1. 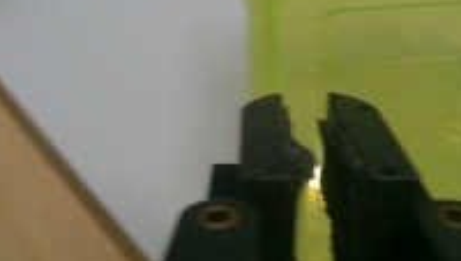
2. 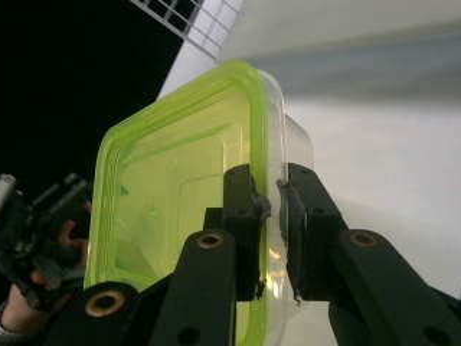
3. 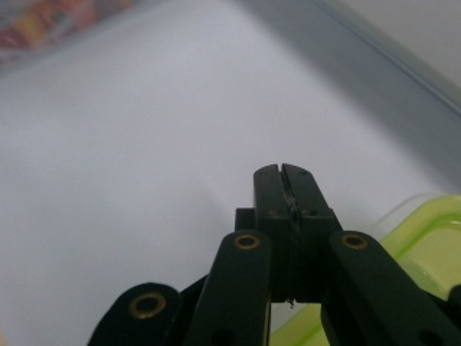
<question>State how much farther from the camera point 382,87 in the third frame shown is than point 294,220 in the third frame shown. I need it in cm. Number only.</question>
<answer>11.2</answer>
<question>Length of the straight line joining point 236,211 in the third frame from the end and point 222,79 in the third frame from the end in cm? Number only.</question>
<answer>14.9</answer>
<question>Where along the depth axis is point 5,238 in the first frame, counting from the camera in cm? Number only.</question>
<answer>20.7</answer>
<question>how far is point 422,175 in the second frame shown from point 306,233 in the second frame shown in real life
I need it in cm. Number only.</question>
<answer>11.9</answer>
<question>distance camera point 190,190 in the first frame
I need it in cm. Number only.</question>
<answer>19.0</answer>
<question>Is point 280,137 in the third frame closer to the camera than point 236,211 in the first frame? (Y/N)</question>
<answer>N</answer>
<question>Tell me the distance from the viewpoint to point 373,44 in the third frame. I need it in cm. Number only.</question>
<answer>19.7</answer>
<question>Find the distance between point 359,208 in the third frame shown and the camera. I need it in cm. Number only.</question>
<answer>15.9</answer>
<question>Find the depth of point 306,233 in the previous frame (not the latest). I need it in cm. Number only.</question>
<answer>7.7</answer>
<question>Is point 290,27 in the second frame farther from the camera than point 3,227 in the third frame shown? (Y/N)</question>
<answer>Y</answer>
